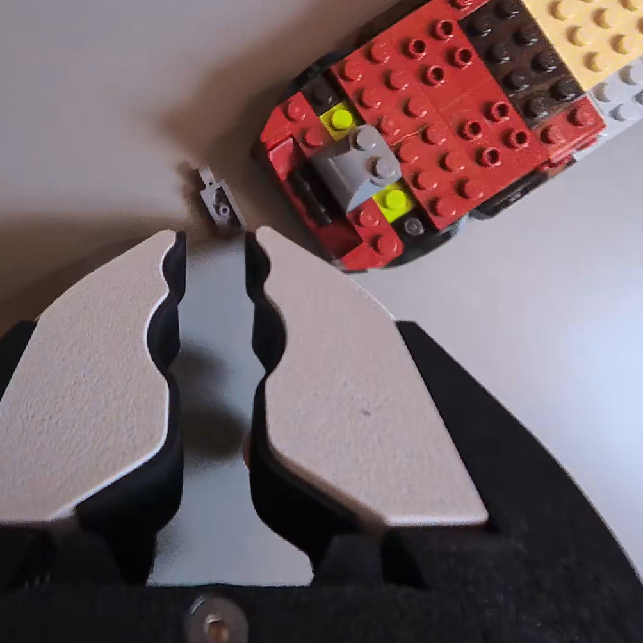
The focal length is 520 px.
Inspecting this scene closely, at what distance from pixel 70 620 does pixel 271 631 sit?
1.9cm

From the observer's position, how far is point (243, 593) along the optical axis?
55 mm

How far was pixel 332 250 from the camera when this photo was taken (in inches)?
5.33

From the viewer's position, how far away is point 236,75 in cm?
14.5

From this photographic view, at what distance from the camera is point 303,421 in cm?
7.8

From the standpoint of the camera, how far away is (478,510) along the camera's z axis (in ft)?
0.237

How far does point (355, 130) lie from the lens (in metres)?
0.124

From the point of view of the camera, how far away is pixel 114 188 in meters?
0.141

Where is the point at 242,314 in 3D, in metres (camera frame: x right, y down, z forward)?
(-0.025, -0.002, 0.152)

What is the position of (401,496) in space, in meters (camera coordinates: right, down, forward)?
(0.009, 0.022, 0.072)

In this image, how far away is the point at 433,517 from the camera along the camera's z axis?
2.76 inches

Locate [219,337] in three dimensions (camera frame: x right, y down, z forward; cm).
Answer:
(-3.2, 0.4, 15.2)

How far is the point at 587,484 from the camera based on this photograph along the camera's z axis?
0.176 meters
